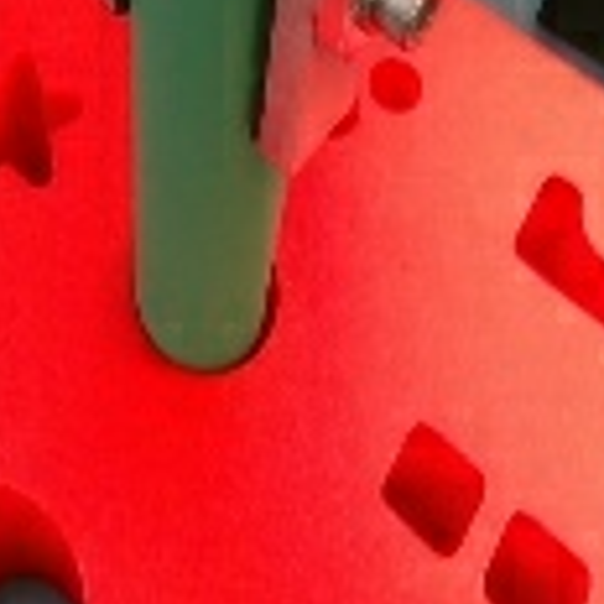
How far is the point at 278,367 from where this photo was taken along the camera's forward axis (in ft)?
0.64

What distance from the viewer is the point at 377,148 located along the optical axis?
22.3 cm

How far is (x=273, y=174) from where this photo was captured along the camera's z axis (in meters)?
0.16

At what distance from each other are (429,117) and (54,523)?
128 millimetres

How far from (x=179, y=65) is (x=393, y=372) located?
0.289 ft

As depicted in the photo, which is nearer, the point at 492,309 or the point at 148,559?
the point at 148,559

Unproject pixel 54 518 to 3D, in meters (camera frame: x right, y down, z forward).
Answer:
(-0.053, 0.035, 0.171)

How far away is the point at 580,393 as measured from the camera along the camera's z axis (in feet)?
0.67

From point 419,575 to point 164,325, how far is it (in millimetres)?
67

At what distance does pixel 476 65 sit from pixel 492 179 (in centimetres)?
3.1

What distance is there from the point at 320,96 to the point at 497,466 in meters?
0.09

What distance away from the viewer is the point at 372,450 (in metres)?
0.19

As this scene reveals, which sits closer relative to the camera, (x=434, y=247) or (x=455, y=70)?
(x=434, y=247)

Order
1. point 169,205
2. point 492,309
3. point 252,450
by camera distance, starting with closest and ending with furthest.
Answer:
point 169,205 < point 252,450 < point 492,309

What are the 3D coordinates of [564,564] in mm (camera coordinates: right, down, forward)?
(55, 42, 190)

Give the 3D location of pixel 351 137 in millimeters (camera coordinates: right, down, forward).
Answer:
(13, -33, 224)

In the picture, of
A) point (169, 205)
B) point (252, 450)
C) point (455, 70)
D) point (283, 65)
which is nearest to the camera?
point (283, 65)

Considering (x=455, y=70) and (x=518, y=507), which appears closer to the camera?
(x=518, y=507)

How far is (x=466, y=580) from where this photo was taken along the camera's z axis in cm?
18.1

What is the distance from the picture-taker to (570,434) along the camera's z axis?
0.20 metres

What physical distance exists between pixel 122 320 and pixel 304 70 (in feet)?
0.28

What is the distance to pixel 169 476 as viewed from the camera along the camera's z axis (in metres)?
0.18

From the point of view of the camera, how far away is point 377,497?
0.18 m
